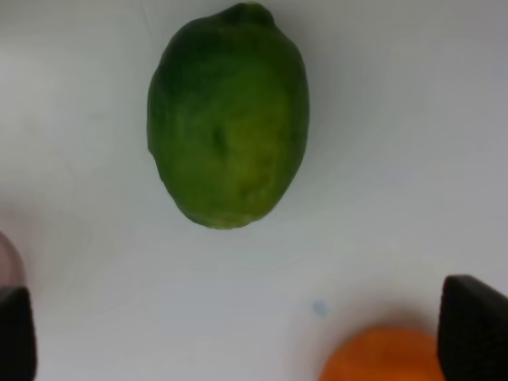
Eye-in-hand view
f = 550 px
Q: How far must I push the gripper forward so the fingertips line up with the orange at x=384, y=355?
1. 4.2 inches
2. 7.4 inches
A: 1. 4.2 inches
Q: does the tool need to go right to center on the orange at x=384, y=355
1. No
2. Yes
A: 2. Yes
